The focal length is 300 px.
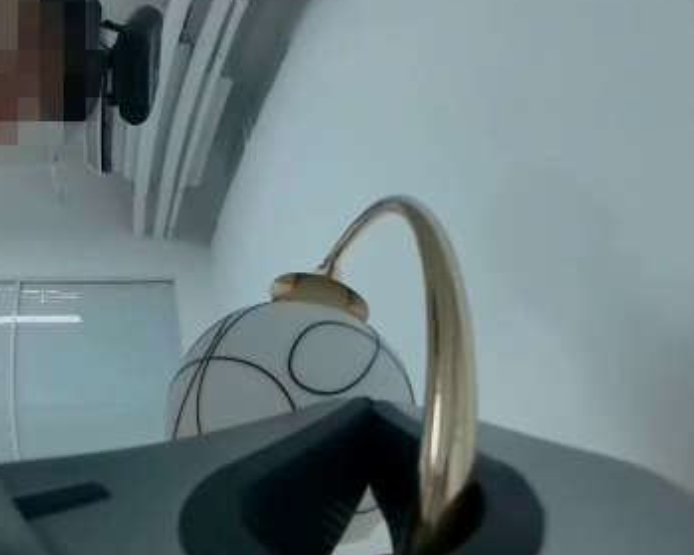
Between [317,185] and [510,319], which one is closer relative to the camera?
[510,319]

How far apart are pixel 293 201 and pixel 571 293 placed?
101.0cm

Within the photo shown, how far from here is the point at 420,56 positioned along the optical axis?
0.626m

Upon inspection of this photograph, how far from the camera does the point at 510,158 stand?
0.484m

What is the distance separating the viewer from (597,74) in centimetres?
33.2

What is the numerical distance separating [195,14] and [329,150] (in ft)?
3.967

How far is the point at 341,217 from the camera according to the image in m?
0.913

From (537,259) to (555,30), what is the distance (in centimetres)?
43.4

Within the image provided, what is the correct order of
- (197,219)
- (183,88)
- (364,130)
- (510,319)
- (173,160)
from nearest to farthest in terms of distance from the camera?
1. (510,319)
2. (364,130)
3. (183,88)
4. (173,160)
5. (197,219)

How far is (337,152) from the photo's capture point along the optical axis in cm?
92.2

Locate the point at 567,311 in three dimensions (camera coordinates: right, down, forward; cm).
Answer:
(36.1, 6.1, 42.1)

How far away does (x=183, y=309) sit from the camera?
7.099 ft

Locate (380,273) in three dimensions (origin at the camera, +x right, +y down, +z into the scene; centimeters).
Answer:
(8.8, -1.0, 78.3)

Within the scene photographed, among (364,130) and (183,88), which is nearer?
(364,130)

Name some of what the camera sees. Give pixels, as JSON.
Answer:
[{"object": "globe", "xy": [293, 374]}]

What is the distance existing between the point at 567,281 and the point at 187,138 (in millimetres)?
1972

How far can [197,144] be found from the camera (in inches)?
67.24

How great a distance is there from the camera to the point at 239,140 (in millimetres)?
1806
